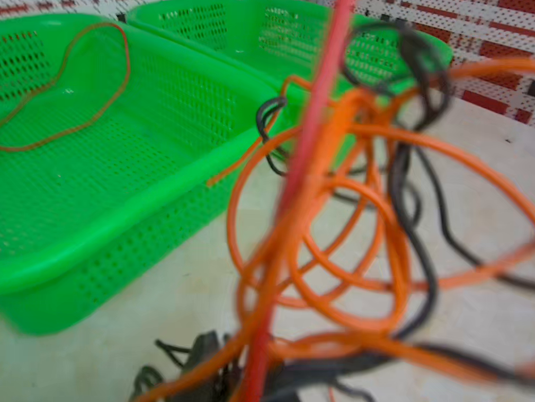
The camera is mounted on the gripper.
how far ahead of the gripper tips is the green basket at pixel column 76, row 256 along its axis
6 cm.

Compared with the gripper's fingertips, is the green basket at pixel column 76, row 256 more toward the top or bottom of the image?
Top.

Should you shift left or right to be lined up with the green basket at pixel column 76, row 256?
Left.

